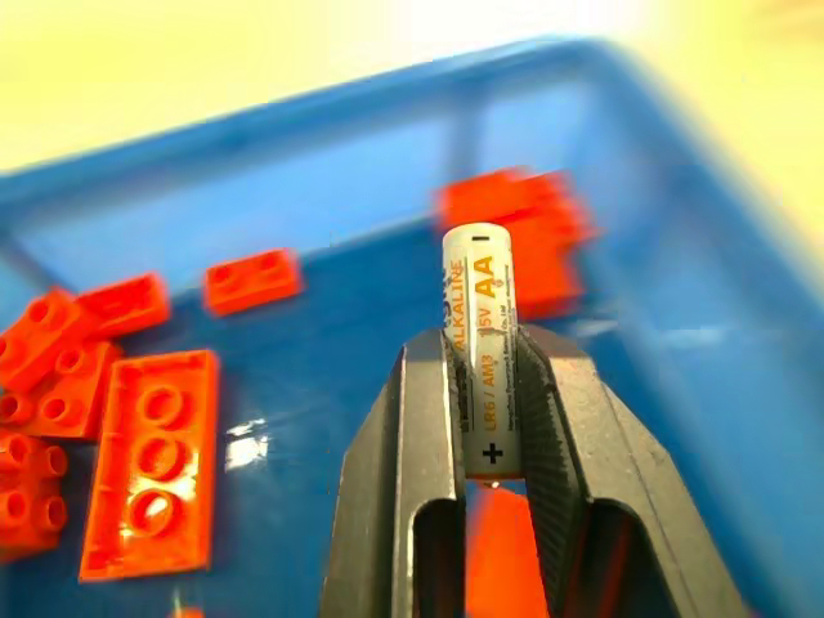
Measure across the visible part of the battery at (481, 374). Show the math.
True span ≈ 4.9 cm
Edges: (477, 224), (485, 479)
Span in pixels = √((485 - 477)² + (479 - 224)²) = 255 px
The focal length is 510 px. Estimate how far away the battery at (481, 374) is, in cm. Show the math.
Distance = focal length · true span / span in pixels = 510 · 4.9 / 255 = 9.8 cm
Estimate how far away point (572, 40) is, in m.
0.151
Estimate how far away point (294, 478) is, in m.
0.148
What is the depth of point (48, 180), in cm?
14.2
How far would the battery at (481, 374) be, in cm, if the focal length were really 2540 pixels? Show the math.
Distance = focal length · true span / span in pixels = 2540 · 4.9 / 255 = 48.8 cm
